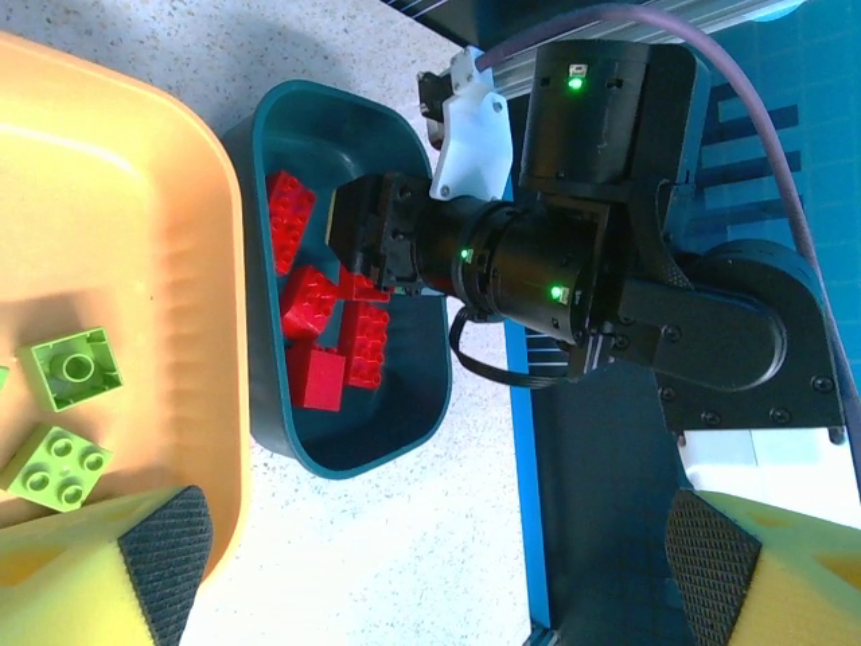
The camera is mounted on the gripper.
To touch the light green lego at (58, 467), would the camera have to travel farther than the red lego at (315, 369) is from it?
no
Swiping on a touchscreen showing this image from the light green lego at (58, 467) straight over to the red lego at (315, 369), would the swipe go right or left?
right
